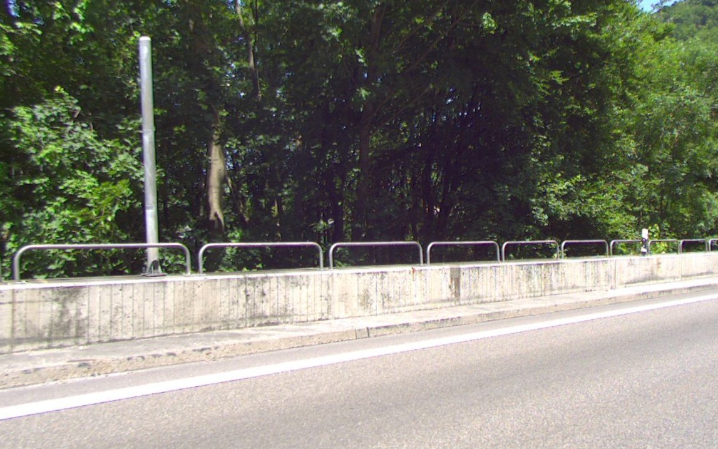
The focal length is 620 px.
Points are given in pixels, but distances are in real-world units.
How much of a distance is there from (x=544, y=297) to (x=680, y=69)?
2054 cm

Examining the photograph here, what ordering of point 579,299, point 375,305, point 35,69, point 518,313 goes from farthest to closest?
1. point 35,69
2. point 579,299
3. point 518,313
4. point 375,305

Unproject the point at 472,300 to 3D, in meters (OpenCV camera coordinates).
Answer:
(2.05, 1.33, 11.20)

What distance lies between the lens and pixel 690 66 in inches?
1056

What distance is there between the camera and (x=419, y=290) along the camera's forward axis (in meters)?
10.3

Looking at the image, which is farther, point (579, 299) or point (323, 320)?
point (579, 299)

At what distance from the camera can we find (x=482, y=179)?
18.4m

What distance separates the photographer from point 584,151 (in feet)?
77.5

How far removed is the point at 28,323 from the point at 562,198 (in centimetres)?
1722

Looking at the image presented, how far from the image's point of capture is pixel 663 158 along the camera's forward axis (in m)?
27.3

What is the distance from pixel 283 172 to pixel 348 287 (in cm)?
868

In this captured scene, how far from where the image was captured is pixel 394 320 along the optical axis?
29.8 ft

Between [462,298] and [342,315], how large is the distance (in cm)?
273

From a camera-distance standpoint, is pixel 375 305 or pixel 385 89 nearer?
pixel 375 305

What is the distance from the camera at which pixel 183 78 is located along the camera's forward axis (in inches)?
513

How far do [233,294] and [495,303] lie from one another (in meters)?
5.08

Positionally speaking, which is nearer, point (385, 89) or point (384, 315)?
point (384, 315)

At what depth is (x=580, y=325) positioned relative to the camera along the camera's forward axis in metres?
9.64

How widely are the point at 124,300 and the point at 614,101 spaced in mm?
21971

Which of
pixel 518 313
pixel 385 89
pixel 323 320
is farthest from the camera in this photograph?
pixel 385 89

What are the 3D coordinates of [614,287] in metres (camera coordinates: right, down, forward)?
(5.97, 1.40, 14.51)

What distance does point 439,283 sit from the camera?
10633 millimetres

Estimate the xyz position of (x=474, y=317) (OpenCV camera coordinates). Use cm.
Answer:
(187, 144, 1005)
